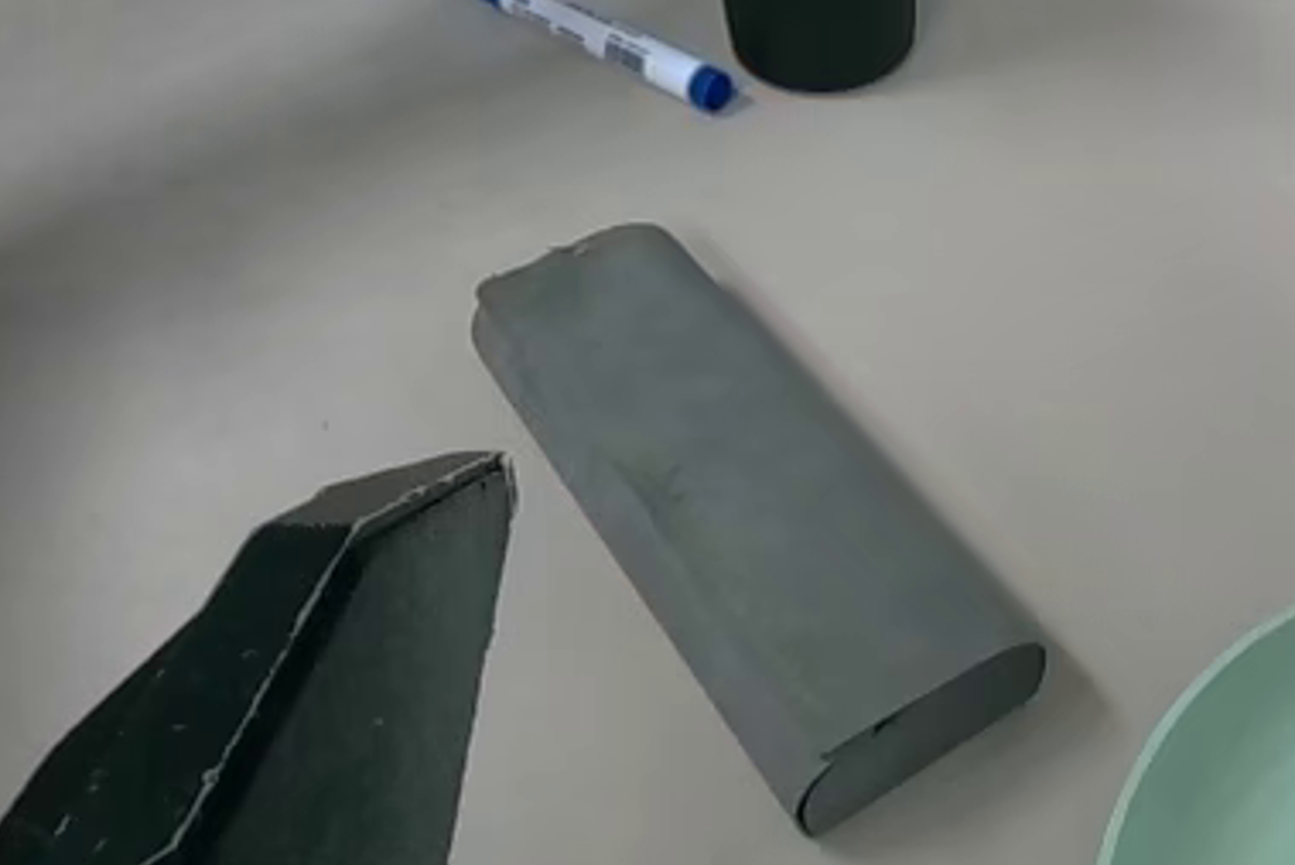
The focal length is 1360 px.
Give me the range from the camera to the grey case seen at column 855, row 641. About 25.0 cm.
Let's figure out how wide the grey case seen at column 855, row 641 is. About 5.6 cm.
